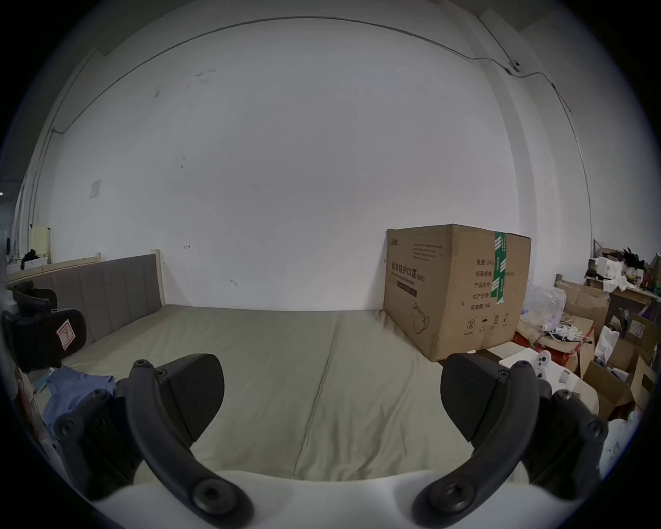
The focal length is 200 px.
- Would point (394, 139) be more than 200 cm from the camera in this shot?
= No.
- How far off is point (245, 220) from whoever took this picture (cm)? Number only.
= 104.8
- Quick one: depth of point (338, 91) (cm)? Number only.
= 96.4
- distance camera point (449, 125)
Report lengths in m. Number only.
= 1.013
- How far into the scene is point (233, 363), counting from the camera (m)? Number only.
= 0.565
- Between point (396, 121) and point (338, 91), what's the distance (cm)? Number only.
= 43.6
